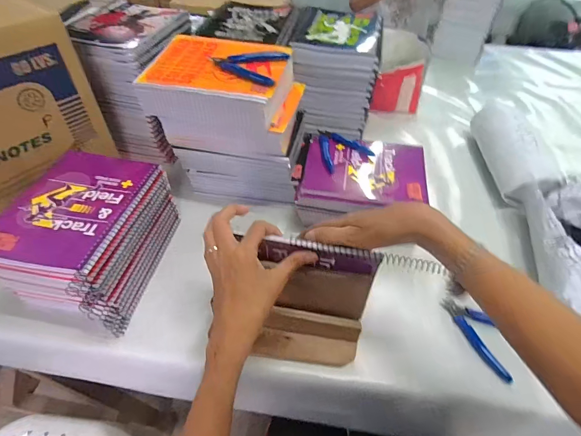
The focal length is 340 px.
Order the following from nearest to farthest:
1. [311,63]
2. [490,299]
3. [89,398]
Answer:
[490,299] → [311,63] → [89,398]

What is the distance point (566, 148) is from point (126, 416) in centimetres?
126.2

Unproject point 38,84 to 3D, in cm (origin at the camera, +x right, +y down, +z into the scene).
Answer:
(-33.9, -18.0, 47.2)

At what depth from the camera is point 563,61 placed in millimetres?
1072

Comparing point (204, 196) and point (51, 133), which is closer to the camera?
point (51, 133)

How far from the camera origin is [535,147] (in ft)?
2.049

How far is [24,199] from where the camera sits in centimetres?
46.3

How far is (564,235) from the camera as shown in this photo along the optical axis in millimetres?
479

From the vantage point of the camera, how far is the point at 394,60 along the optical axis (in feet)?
3.018

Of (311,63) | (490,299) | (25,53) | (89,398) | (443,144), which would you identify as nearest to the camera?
(490,299)

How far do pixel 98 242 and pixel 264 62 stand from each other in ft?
1.139

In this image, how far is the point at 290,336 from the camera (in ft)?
1.489

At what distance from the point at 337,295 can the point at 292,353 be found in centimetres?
9.5

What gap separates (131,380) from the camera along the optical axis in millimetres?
536

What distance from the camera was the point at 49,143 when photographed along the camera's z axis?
518 millimetres

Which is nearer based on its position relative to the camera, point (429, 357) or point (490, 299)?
point (490, 299)

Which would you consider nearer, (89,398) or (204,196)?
(204,196)

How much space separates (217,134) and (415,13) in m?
1.113

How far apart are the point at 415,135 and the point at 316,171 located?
375mm

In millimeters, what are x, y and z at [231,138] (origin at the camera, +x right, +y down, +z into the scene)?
(-94, -127, 551)

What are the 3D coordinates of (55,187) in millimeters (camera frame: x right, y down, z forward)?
(-321, -42, 478)

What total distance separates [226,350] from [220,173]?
1.142 ft

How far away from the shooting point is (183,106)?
50.9cm
